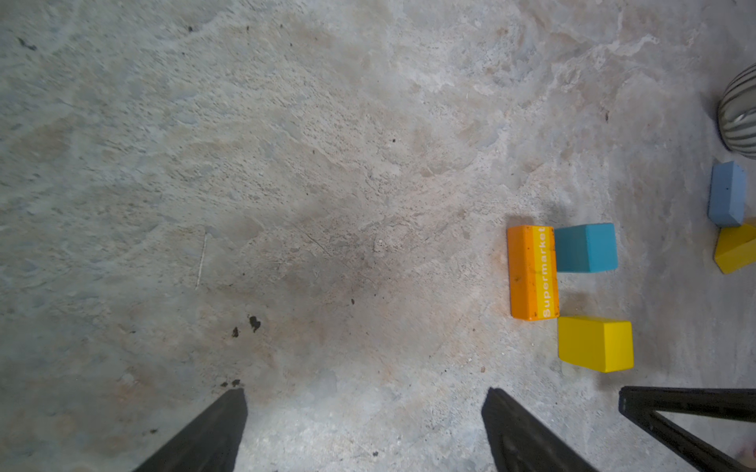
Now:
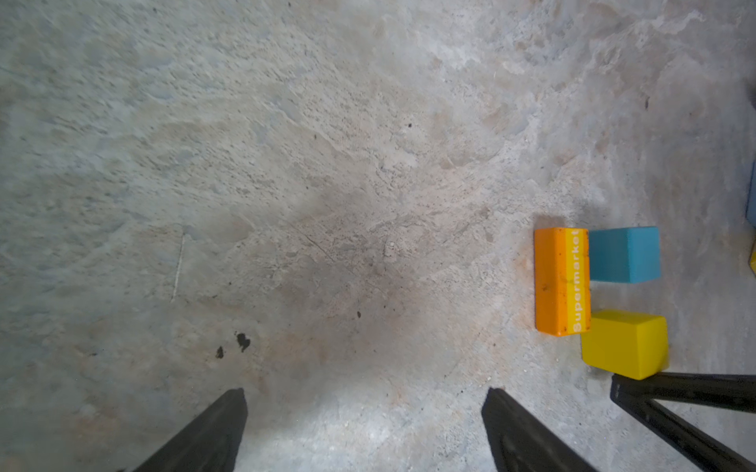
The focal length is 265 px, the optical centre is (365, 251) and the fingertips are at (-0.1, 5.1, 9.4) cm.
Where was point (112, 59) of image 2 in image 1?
[149, 94]
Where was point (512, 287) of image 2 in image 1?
[488, 278]
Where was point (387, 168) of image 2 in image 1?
[375, 177]
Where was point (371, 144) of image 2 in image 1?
[361, 157]
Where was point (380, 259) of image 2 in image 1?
[370, 254]
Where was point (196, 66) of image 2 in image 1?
[216, 97]
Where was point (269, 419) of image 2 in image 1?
[276, 391]
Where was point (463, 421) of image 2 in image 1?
[447, 398]
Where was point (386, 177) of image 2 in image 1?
[374, 184]
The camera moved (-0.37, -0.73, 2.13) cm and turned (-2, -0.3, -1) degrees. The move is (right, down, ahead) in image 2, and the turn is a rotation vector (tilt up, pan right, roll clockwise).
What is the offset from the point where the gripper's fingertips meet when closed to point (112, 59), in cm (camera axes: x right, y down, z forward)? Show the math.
Match in image 1: (149, 94)
Lens distortion: small
Without the rotation = (149, 94) rotated by (2, 0.3, 1) degrees = (149, 78)
Parallax in x = 149 - 112 = 37 px
Pixels from centre = 149 - 365 = -216 px
Depth = (focal length * move right - pixels from centre * move ahead) / parallax = (265 * (-0.37) - (-216) * 2.13) / 37 = (-98.05 - (-460.08)) / 37 = 362.03 / 37 = 9.8 cm
Right of the camera ≈ -9.3 cm
Down from the camera ≈ -6.7 cm
From the fingertips = (right, down, depth) - fingertips = (-9.3, -6.7, 9.8) - (-0.1, 5.1, 9.4) = (-9.2, -11.8, 0.4) cm
Between the fingers? no
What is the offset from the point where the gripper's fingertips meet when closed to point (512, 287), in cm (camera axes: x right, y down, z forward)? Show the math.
Match in image 1: (488, 278)
Lens distortion: small
Without the rotation = (488, 278) rotated by (2, 0.3, 1) degrees = (489, 271)
Parallax in x = 489 - 512 = -23 px
Pixels from centre = 489 - 365 = 124 px
Depth = (focal length * move right - pixels from centre * move ahead) / parallax = (265 * (-0.37) - 124 * 2.13) / (-23) = (-98.05 - 264.12) / (-23) = -362.17 / (-23) = 15.7 cm
Right of the camera ≈ 8.8 cm
Down from the camera ≈ 2.0 cm
From the fingertips = (right, down, depth) - fingertips = (8.8, 2.0, 15.7) - (-0.1, 5.1, 9.4) = (8.9, -3.1, 6.3) cm
Between the fingers? no
